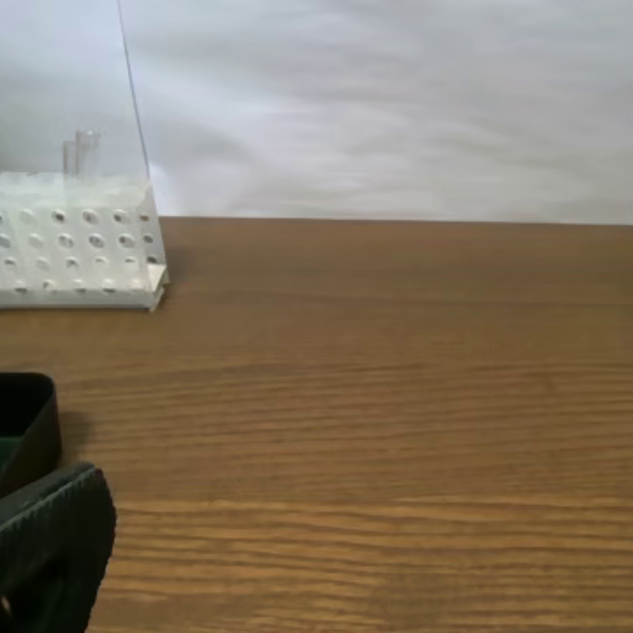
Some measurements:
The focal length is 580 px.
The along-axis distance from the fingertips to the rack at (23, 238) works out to 329 millimetres.
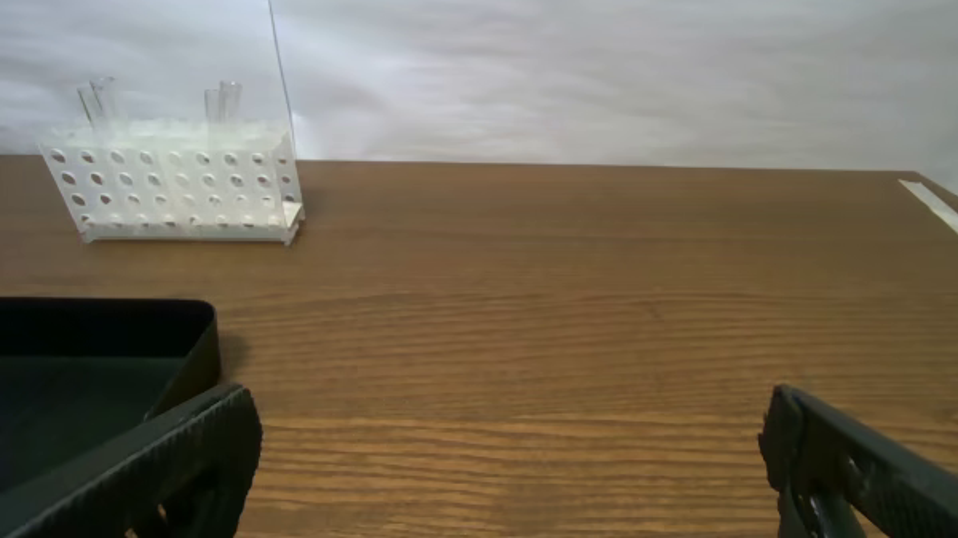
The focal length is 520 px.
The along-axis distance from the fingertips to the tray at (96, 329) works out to 182 millimetres.
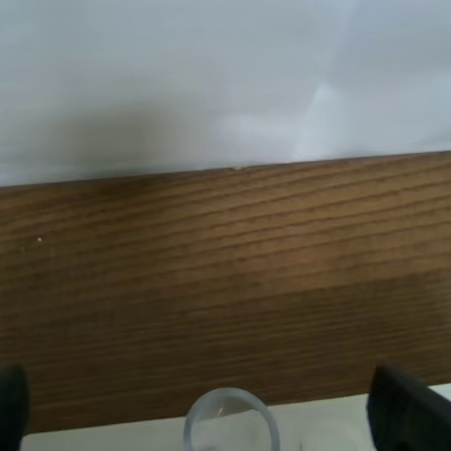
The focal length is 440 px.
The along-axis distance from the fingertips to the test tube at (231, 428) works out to 61 millimetres.
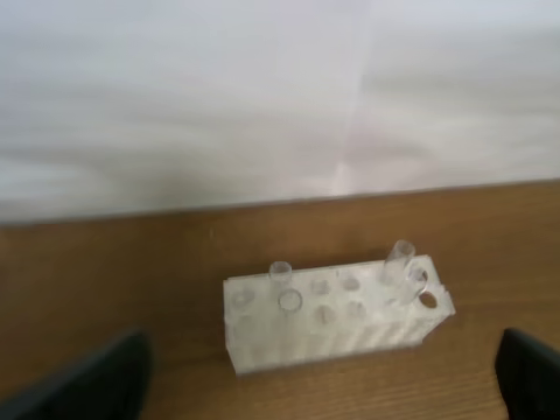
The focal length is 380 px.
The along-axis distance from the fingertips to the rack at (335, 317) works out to 158 millimetres.
